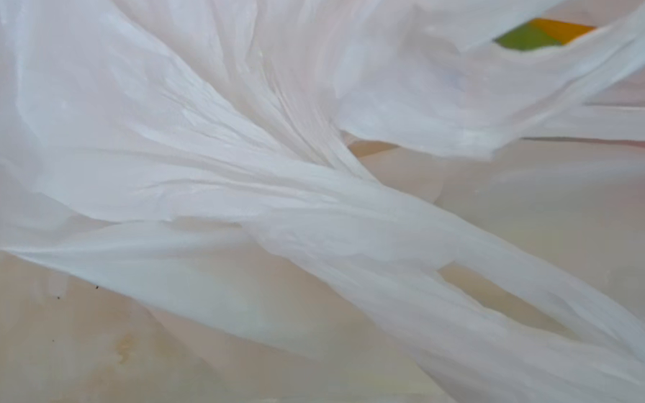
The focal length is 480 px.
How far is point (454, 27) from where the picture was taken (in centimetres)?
10.9

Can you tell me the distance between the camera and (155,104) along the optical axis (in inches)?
5.47

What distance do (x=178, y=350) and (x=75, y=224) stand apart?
0.13 metres

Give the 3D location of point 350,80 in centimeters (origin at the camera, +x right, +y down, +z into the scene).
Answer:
(0.7, -2.9, 12.4)

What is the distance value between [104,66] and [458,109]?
100 millimetres

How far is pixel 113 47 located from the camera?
13.7cm

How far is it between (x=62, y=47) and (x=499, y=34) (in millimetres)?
118

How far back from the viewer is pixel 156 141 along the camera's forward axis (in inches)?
5.45

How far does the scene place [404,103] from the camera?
0.12 metres

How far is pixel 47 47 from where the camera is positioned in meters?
0.14

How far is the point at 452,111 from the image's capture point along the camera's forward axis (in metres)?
0.12

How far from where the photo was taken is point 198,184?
0.14 meters

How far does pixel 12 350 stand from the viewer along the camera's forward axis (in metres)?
0.26

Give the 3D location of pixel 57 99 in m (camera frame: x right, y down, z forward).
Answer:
(-0.078, -0.028, 0.136)

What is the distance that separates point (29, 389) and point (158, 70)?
0.674 ft

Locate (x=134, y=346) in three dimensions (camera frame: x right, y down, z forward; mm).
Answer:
(-102, 72, 256)
